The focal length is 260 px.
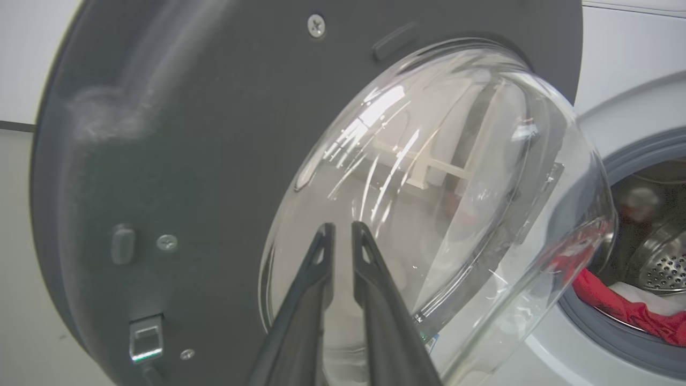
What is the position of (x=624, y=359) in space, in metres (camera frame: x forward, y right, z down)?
(0.350, 0.409, 0.251)

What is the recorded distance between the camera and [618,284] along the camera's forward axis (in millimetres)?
451

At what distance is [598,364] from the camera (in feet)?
1.220

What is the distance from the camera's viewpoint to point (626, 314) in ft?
1.297

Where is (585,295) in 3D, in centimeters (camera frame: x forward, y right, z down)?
(41.5, 40.1, 17.9)

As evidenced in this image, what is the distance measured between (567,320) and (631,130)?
28.9cm

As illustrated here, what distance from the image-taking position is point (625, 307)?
404 mm

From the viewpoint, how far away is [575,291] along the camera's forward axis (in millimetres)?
412

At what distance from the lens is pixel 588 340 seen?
1.225ft

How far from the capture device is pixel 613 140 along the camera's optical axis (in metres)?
0.308

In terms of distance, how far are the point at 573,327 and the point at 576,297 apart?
0.053 metres

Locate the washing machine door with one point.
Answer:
(161,134)

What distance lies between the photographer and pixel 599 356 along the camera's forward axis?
0.369 metres
